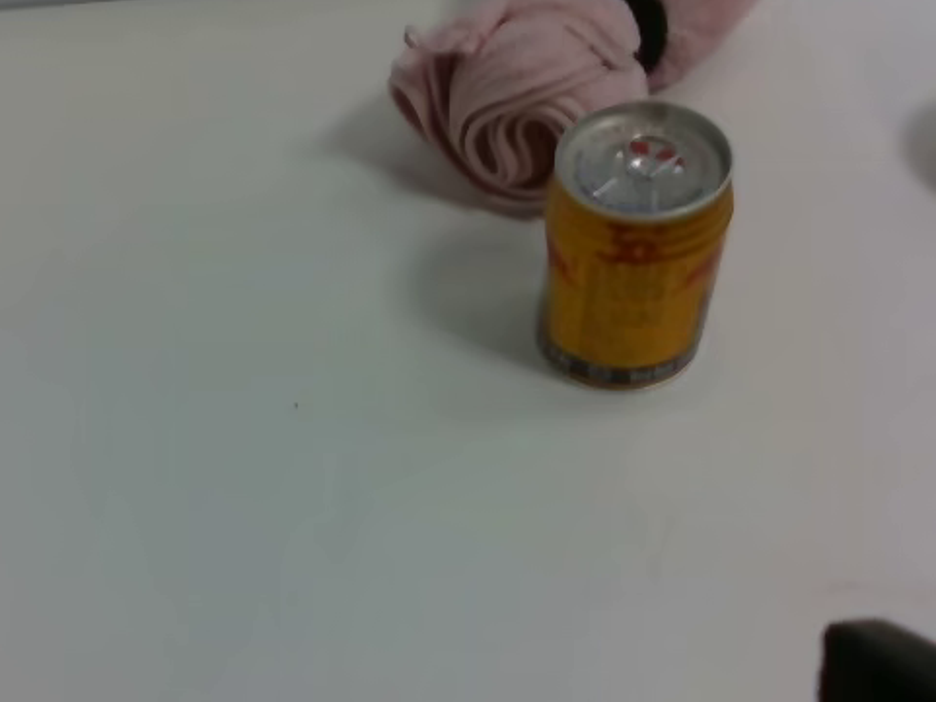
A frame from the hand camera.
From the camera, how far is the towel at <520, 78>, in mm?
approx. 468 millimetres

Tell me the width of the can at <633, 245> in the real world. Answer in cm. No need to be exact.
approx. 6 centimetres

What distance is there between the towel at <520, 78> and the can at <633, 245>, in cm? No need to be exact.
approx. 11 centimetres

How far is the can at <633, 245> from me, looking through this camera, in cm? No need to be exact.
approx. 40 centimetres

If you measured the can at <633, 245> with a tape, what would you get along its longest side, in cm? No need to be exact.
approx. 10 centimetres

